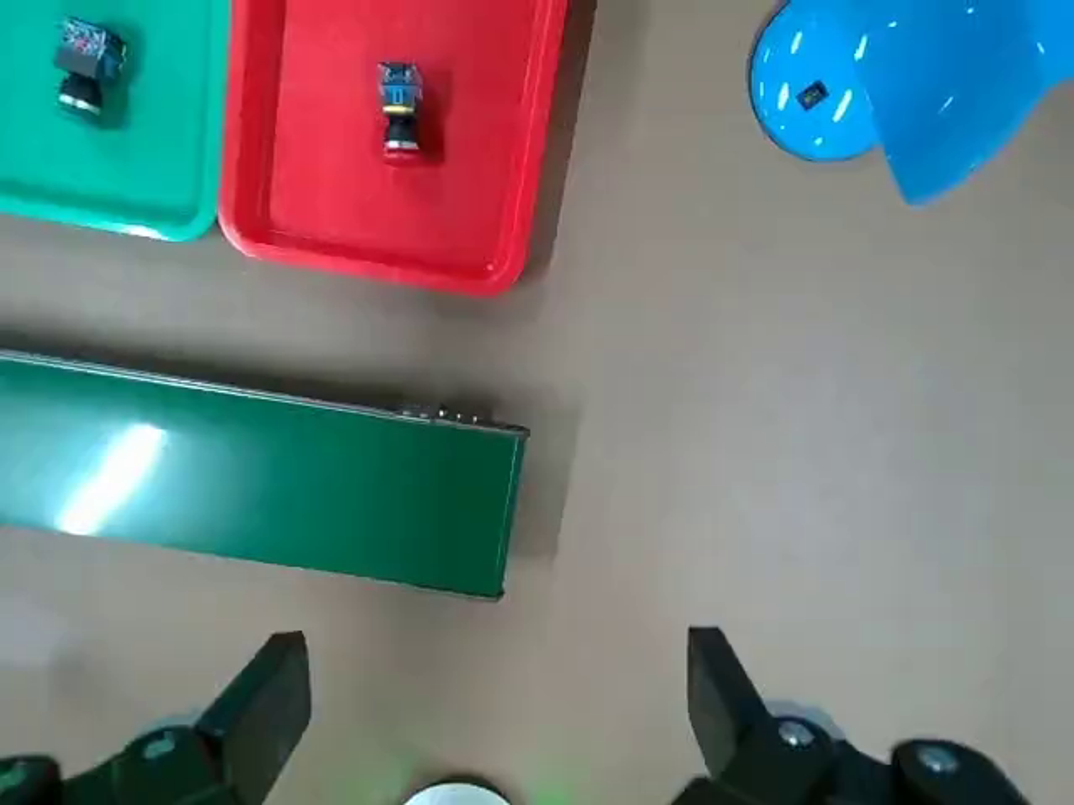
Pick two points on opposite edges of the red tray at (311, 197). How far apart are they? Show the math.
True size: about 26.0 cm
Opposite edges: (227, 127), (542, 148)
Size in pixels = sqrt((542 - 227)^2 + (148 - 127)^2) = 316 px
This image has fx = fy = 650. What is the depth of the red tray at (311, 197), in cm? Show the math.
Depth = focal length * true size / size in pixels = 650 * 26.0 / 316 = 53.5 cm
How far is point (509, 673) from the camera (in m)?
0.677
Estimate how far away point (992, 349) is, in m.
0.607
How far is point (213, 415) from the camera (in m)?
0.545
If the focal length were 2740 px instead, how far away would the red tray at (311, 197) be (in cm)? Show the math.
Depth = focal length * true size / size in pixels = 2740 * 26.0 / 316 = 225.4 cm
